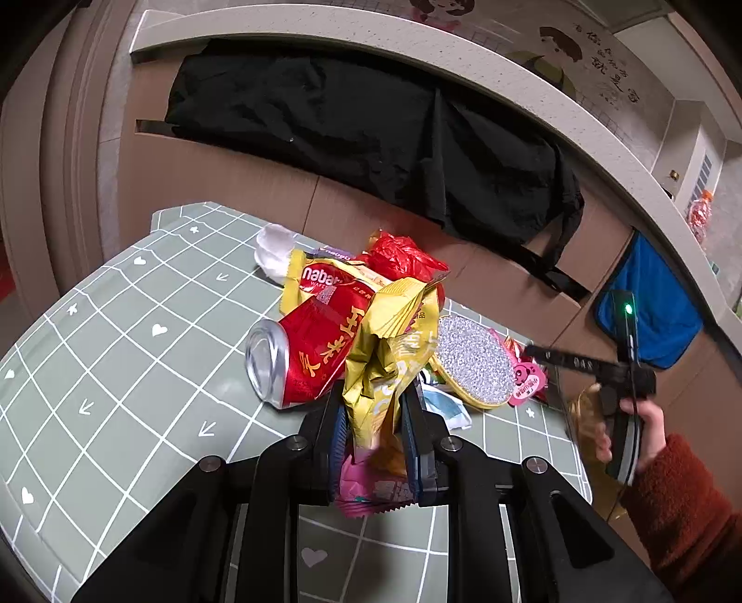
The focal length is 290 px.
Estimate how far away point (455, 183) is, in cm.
31.0
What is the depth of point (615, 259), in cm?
30.9
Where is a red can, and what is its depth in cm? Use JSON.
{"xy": [295, 356], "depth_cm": 16.8}
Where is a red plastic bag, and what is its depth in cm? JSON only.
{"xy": [393, 256], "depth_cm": 27.0}
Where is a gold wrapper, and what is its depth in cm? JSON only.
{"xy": [387, 355], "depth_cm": 9.2}
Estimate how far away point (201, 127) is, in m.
0.314
